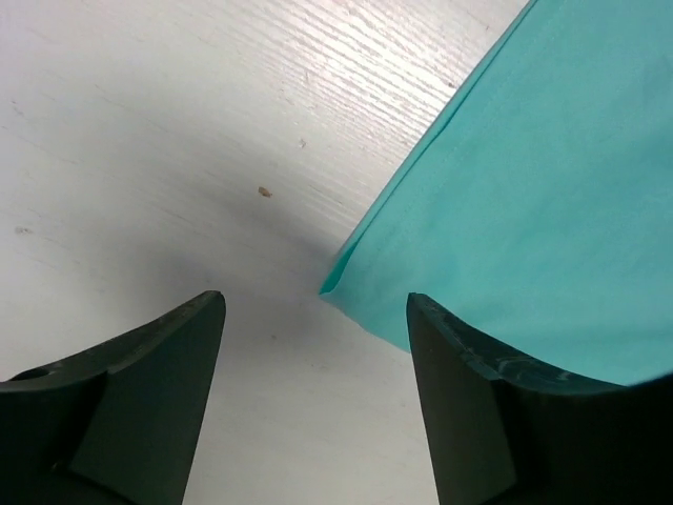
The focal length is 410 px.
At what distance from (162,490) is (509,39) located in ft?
0.716

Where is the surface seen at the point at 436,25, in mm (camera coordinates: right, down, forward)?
(49, -104, 184)

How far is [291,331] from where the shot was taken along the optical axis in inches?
8.94

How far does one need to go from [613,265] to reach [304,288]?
172mm

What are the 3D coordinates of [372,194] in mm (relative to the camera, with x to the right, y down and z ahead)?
(22, -31, 206)

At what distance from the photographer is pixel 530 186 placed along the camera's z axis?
210 mm

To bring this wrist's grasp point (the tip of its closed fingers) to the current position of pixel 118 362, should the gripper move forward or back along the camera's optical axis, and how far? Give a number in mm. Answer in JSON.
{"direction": "back", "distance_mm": 64}

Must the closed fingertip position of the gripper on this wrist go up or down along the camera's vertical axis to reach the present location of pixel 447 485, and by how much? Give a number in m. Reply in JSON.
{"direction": "down", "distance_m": 0.040}

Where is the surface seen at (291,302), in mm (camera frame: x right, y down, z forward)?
(-20, 25, 222)

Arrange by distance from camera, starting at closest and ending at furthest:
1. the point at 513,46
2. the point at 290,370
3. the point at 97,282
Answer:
1. the point at 513,46
2. the point at 97,282
3. the point at 290,370

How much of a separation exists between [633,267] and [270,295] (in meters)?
0.202

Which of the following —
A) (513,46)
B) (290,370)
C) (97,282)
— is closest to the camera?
(513,46)

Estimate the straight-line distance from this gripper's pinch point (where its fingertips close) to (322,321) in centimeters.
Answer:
7.9

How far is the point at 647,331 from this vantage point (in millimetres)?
242

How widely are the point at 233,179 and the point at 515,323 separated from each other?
0.570ft

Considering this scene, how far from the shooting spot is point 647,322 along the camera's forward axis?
9.43 inches

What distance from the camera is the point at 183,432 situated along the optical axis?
0.113m

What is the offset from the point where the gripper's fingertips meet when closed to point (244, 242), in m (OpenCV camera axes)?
(-0.037, -0.024, 0.061)

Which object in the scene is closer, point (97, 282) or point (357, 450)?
point (97, 282)

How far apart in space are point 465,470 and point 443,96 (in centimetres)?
16.4

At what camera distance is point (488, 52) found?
0.621 ft

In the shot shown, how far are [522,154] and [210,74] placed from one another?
15.4 cm

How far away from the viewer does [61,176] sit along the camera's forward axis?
0.194m

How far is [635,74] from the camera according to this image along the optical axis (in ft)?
0.644

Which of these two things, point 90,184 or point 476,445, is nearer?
point 476,445

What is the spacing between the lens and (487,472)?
0.075 metres

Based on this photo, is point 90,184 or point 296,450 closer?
point 90,184
